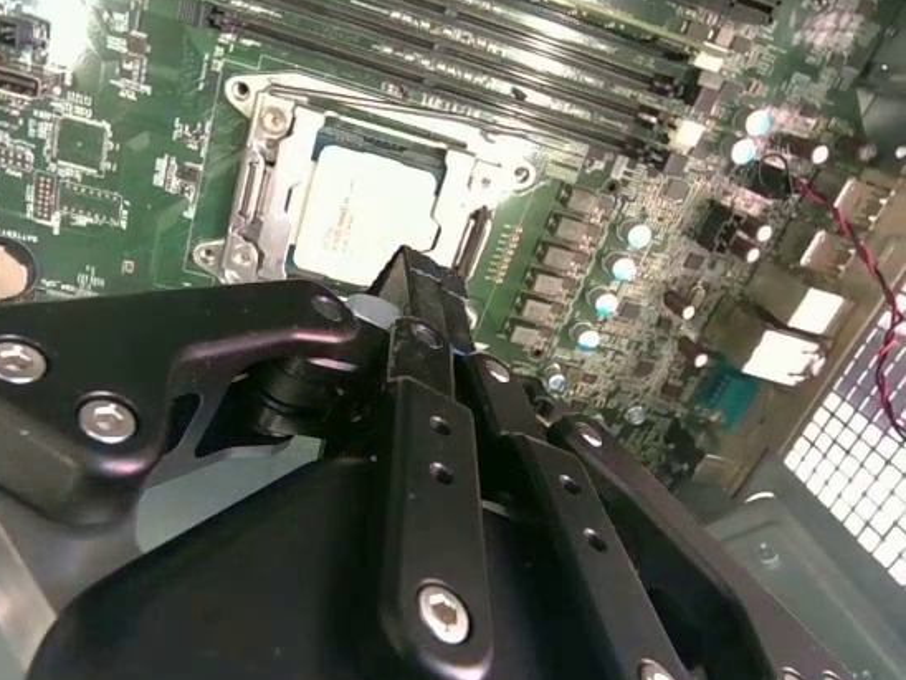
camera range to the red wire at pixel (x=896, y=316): 19.6 cm.
